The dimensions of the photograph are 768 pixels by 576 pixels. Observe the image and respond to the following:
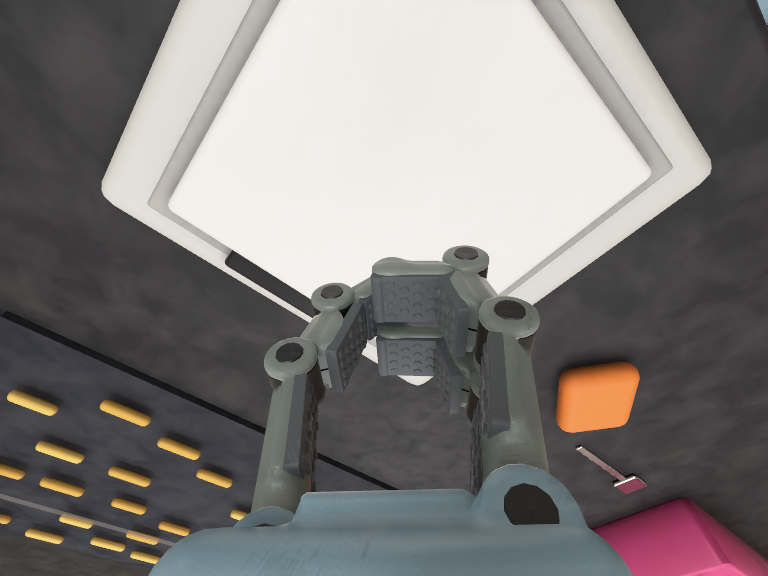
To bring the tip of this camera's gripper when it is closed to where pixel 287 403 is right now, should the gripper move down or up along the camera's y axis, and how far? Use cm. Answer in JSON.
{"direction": "down", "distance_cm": 3.1}

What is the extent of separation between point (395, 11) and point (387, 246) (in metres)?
0.13

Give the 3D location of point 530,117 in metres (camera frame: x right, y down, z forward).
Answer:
(0.086, -0.100, 0.209)

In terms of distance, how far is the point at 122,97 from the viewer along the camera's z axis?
23.7 cm

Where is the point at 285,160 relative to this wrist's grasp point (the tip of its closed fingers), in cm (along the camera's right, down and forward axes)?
(-6.2, -7.7, 7.6)

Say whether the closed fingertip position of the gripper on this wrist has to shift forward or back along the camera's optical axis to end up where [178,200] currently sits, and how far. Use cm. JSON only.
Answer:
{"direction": "forward", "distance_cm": 9.1}

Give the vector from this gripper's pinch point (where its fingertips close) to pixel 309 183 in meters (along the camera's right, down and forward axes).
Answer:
(-0.049, -0.065, 0.085)

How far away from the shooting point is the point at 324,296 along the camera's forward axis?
0.400ft

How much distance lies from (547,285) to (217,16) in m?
0.28

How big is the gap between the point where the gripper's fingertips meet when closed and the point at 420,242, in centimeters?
11.6

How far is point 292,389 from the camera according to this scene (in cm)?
9.2

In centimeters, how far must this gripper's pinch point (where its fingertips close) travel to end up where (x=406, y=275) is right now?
3.7

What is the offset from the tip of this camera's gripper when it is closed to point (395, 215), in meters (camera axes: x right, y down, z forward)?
(0.007, -0.047, 0.098)

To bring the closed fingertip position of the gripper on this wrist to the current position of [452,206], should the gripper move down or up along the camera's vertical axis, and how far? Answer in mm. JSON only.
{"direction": "up", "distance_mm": 52}

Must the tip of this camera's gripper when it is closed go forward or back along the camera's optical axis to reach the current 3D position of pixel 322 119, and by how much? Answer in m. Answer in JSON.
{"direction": "forward", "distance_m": 0.063}

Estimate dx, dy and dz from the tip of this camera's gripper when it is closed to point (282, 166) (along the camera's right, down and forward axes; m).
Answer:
(-0.065, -0.074, 0.079)

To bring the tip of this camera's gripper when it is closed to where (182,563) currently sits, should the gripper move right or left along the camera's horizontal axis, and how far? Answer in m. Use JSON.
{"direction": "left", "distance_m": 0.028}

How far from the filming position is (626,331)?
14.13 inches

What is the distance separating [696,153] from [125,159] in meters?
0.37

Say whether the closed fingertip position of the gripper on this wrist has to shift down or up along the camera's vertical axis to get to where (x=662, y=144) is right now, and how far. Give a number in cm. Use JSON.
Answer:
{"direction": "up", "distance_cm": 9.0}
